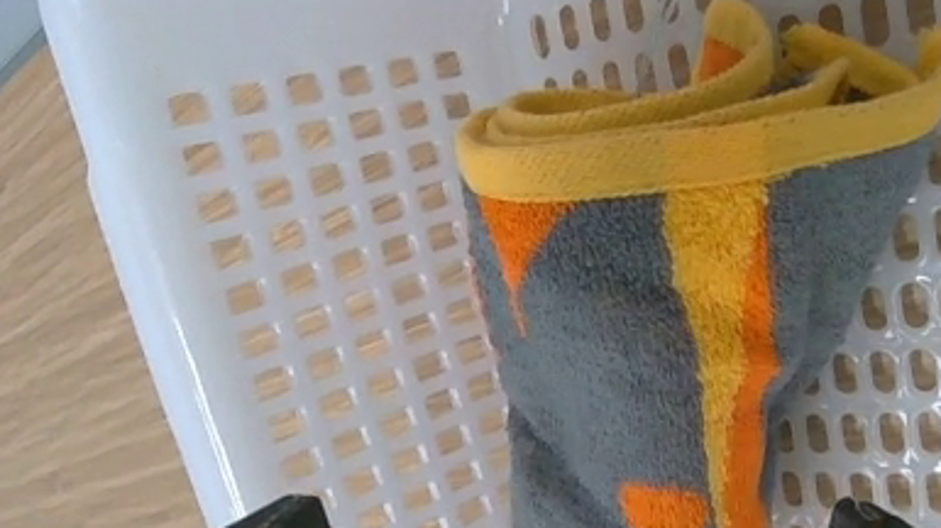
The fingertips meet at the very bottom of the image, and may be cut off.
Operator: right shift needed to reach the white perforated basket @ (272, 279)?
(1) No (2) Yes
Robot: (1)
